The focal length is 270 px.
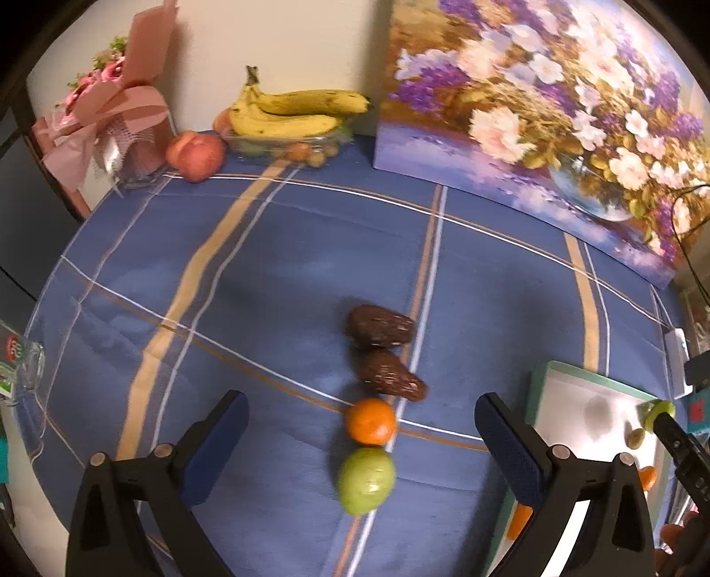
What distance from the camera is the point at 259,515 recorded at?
158 millimetres

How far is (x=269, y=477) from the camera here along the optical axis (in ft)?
0.569

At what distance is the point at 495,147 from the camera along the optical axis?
26.0 cm

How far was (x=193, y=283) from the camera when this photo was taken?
9.68 inches

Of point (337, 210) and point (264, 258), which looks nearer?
point (264, 258)

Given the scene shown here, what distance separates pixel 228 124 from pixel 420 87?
0.919 ft

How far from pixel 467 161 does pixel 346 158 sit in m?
0.167

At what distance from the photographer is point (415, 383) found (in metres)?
0.193

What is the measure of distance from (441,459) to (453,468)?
0.045 ft

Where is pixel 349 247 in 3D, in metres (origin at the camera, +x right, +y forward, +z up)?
(-0.009, 0.267, 0.063)

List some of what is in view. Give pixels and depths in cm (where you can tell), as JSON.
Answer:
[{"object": "flower painting", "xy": [555, 116]}, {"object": "green fruit", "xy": [366, 480], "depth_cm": 14.9}, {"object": "peach", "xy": [195, 156], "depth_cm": 29.1}, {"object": "orange mandarin", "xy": [371, 422], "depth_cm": 17.3}, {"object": "pink gift box", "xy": [116, 124]}]

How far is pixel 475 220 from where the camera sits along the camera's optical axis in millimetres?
293

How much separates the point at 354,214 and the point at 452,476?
0.274 meters

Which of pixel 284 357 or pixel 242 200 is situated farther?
pixel 242 200

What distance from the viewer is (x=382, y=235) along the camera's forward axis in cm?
27.5

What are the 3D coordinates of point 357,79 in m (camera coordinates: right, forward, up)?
(-0.001, 0.292, 0.341)

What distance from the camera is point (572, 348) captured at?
0.722 feet

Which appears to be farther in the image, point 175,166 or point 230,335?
point 175,166
